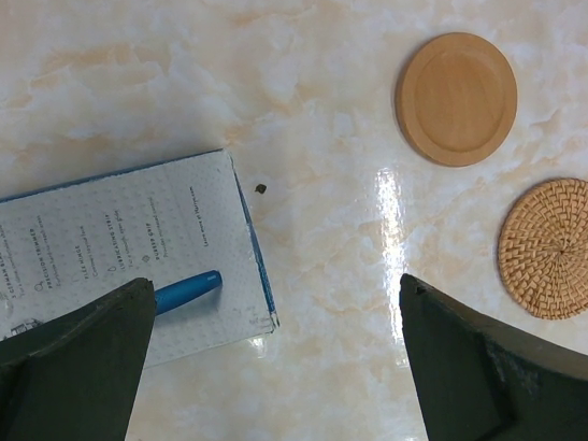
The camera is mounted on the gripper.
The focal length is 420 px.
the blue pen lateral side vs the fingertips:
left
TCP approach distance the blue pen (mm):
47
fingertip plane to the white booklet (mm):
50
the white booklet left or right of hand:
left
